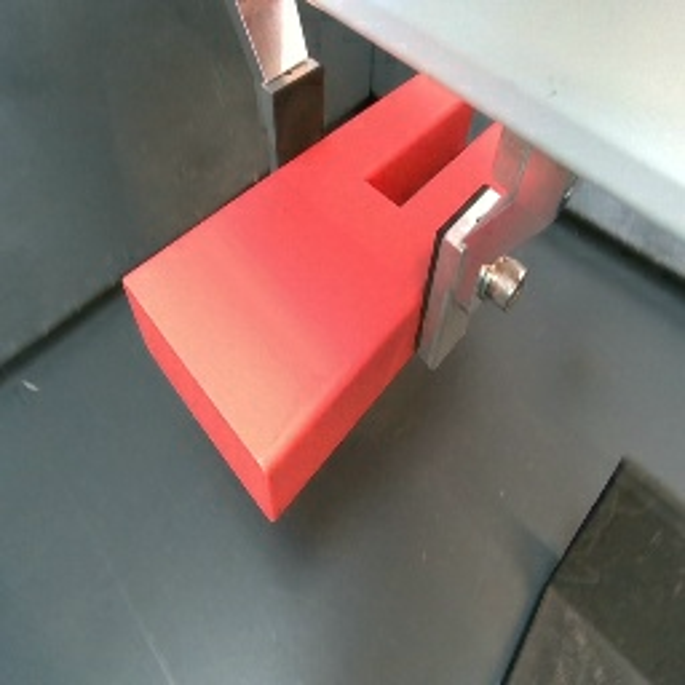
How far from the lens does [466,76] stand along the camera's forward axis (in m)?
0.072

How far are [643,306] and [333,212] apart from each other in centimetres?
17.4

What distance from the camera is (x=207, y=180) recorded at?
230 millimetres

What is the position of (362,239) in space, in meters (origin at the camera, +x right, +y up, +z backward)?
(0.009, 0.026, -0.137)

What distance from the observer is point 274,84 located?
5.62 inches

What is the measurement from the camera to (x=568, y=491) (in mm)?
165

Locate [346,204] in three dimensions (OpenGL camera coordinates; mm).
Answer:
(4, 37, -145)

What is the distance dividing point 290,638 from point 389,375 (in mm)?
74

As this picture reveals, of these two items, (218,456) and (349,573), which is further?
(218,456)

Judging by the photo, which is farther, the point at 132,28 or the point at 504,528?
the point at 132,28

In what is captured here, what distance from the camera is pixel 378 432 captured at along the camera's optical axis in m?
0.177

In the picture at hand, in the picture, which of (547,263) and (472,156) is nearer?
(472,156)

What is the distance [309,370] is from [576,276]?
0.588ft

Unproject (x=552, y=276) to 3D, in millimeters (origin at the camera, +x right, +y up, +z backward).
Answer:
(116, 27, -222)

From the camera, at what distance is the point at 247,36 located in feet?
0.448

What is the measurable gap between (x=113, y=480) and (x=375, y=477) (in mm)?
104

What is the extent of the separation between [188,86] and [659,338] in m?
0.259

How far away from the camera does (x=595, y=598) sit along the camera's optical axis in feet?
0.442

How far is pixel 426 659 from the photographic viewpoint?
0.450ft

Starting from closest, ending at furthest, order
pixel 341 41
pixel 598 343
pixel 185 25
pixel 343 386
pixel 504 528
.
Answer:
1. pixel 343 386
2. pixel 504 528
3. pixel 598 343
4. pixel 185 25
5. pixel 341 41

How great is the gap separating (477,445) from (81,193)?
0.658 ft

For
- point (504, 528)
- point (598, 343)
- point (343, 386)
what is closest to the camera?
point (343, 386)

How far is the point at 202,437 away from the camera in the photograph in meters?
0.175
